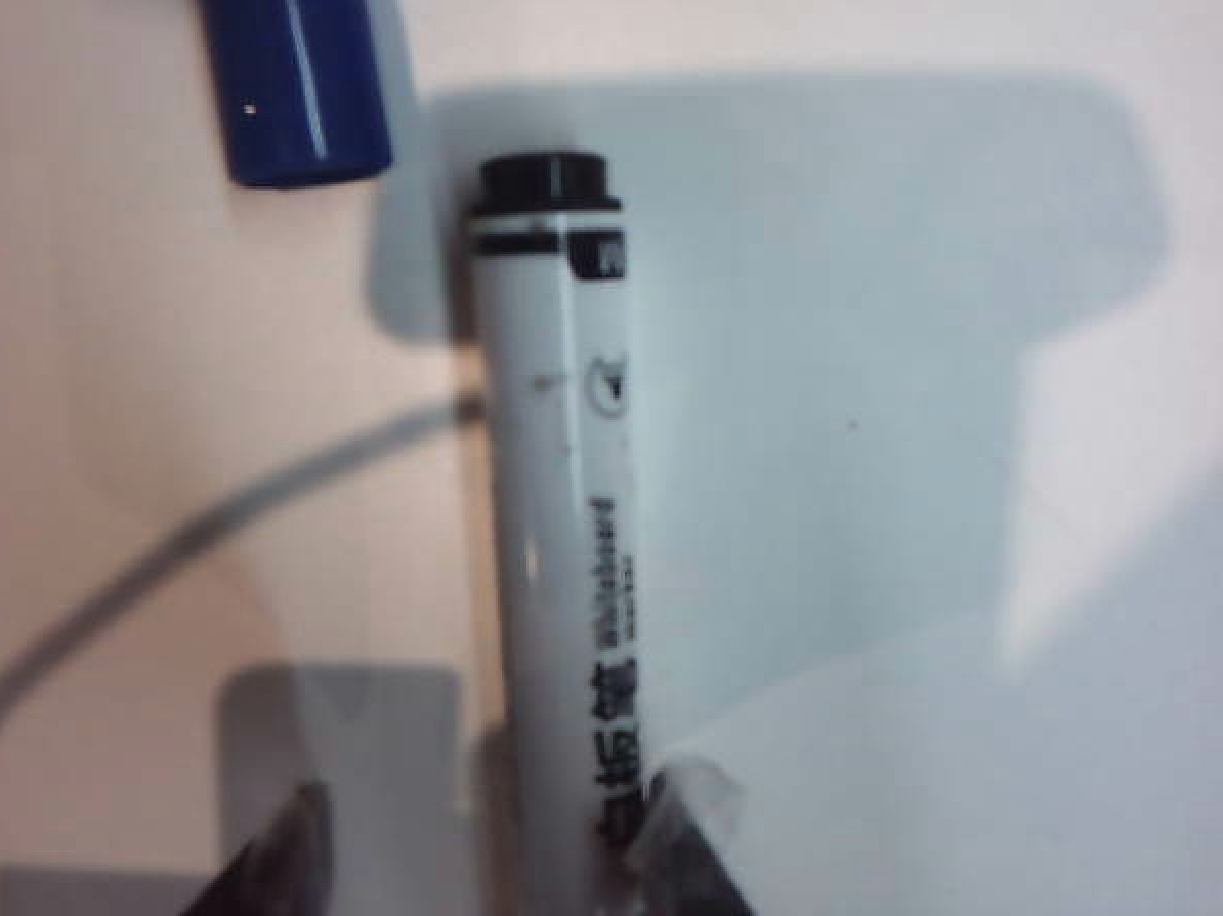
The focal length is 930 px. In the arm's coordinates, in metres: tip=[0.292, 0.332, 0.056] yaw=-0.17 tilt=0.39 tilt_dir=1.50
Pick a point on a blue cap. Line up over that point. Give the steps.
Blue cap: at (291, 56)
Going straight down, the gripper lands at: (500, 754)
Offset right in the picture ~ -0.019 m
Offset up in the picture ~ 0.072 m
Picture right, in the arm's axes = (cos(yaw), sin(yaw)) = (cos(-0.17), sin(-0.17)) = (0.986, -0.169)
Picture up, in the arm's axes = (-sin(yaw), cos(yaw)) = (0.169, 0.986)
Move = offset right * picture right + offset up * picture up = -0.019 * (0.986, -0.169) + 0.072 * (0.169, 0.986) = (-0.007, 0.074) m
Target = tip + move = (0.292, 0.332) + (-0.007, 0.074) = (0.285, 0.406) m
Distance to move = sqrt((-0.007)**2 + 0.074**2) = 0.074 m
Lined up before the move (within 0.02 m)? 0.074 >= 0.02, so no
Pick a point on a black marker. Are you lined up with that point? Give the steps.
Black marker: at (558, 447)
Going straight down, the gripper lands at: (500, 754)
Offset right in the picture ~ 0.006 m
Offset up in the picture ~ 0.035 m
Picture right, in the arm's axes = (cos(yaw), sin(yaw)) = (cos(-0.17), sin(-0.17)) = (0.986, -0.169)
Picture up, in the arm's axes = (-sin(yaw), cos(yaw)) = (0.169, 0.986)
Move = offset right * picture right + offset up * picture up = 0.006 * (0.986, -0.169) + 0.035 * (0.169, 0.986) = (0.012, 0.033) m
Target = tip + move = (0.292, 0.332) + (0.012, 0.033) = (0.304, 0.365) m
Distance to move = sqrt(0.012**2 + 0.033**2) = 0.035 m
Lined up (within 0.02 m)? 0.035 >= 0.02, so no
